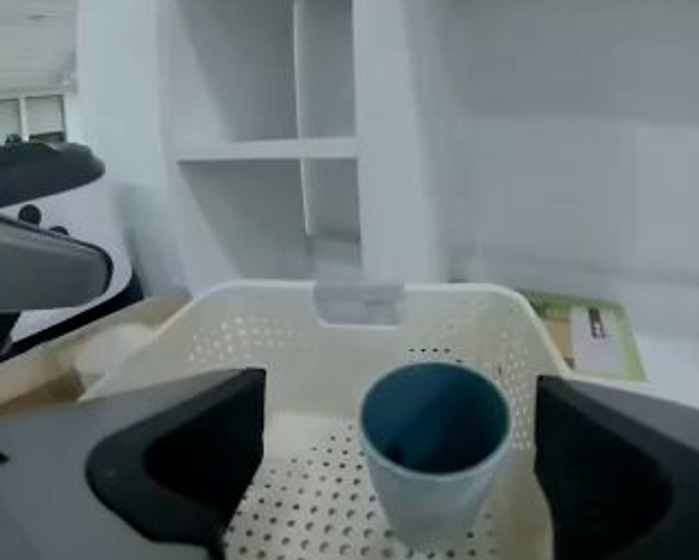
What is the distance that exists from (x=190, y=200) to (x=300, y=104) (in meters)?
0.247

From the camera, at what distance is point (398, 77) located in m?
0.221

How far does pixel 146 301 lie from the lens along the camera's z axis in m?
0.757

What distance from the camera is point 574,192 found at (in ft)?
1.173

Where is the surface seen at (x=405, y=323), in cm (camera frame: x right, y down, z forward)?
(4.5, 3.6, 26.9)

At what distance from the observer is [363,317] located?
27.6 centimetres

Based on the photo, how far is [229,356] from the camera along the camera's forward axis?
290mm

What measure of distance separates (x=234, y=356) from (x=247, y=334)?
0.022 meters

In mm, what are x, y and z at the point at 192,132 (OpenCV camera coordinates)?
(-199, -173, 373)

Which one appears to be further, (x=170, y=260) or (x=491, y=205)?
(x=170, y=260)

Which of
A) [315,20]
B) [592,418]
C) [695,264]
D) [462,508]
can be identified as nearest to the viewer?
[592,418]

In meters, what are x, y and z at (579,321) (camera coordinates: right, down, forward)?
(0.271, 0.060, 0.346)

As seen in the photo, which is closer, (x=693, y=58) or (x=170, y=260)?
(x=693, y=58)

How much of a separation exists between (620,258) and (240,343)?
46.4 cm

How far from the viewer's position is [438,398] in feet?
0.668

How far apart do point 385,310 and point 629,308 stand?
36.6cm

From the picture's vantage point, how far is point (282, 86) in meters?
0.466

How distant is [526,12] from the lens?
0.956ft

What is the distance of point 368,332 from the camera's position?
27.9 cm

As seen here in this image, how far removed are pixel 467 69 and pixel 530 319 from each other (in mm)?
350

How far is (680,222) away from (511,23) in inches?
13.60

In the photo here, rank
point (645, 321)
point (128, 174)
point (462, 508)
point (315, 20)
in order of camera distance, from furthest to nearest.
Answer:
point (128, 174), point (315, 20), point (645, 321), point (462, 508)
